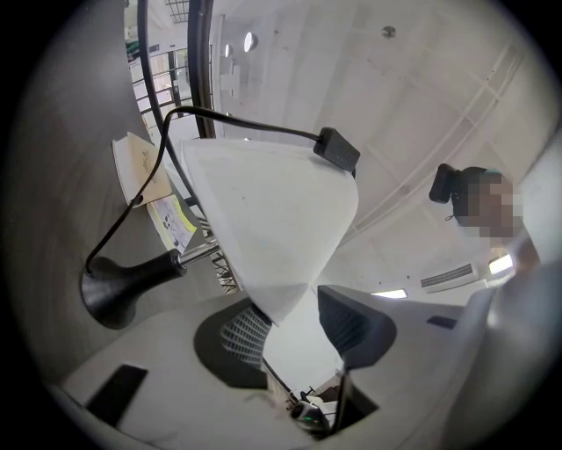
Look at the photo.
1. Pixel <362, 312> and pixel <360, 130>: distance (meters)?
3.17
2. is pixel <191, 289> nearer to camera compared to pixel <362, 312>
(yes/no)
No
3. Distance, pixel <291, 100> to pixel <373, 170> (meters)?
3.20
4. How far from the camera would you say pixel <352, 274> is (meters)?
3.58
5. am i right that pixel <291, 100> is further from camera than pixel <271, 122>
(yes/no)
No
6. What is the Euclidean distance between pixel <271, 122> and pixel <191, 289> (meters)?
5.59
